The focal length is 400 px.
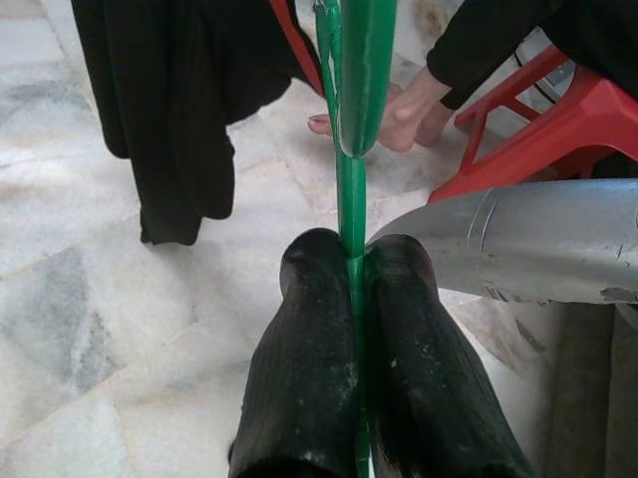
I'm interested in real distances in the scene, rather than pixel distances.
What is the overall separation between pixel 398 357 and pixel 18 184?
2.900ft

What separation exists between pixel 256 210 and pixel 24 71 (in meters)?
0.539

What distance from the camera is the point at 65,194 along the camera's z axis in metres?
0.751

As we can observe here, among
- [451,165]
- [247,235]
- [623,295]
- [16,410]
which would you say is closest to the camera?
[623,295]

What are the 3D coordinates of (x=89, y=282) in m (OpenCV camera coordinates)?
(-0.415, 0.071, 0.722)

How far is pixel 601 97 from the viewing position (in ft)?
1.973

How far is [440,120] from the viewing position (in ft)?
3.075

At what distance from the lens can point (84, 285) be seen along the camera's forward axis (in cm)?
71.9

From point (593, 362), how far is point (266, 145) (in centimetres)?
88.9

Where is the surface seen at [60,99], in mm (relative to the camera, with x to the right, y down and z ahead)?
(-521, -291, 801)

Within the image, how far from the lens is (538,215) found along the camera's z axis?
0.277 meters

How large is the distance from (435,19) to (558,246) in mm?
1169

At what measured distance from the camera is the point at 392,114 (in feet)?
2.478

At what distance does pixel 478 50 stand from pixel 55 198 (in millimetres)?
785

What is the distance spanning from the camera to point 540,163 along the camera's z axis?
0.730m

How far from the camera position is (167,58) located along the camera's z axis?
0.336m

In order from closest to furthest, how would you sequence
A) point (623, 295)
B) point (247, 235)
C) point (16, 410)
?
point (623, 295) < point (16, 410) < point (247, 235)

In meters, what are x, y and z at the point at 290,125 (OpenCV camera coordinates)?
(-0.066, -0.274, 0.939)

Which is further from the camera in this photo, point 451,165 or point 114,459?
point 451,165

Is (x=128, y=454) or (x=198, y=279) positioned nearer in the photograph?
(x=128, y=454)

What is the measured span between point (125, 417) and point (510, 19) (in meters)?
0.883

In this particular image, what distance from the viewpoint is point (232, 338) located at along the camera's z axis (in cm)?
76.8

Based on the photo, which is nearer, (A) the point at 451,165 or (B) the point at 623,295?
(B) the point at 623,295
